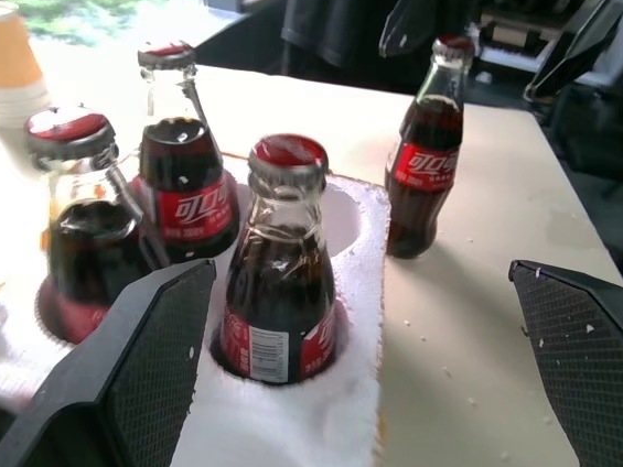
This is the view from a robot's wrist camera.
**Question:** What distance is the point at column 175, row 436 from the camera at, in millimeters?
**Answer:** about 77 millimeters

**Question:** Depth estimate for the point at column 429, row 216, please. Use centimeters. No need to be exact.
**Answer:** about 35 centimeters

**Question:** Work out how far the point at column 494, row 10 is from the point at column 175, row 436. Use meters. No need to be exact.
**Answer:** about 0.27 meters

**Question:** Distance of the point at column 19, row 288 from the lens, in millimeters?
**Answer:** about 179 millimeters

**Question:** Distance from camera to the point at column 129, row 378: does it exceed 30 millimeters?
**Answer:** yes

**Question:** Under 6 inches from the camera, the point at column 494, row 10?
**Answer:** no

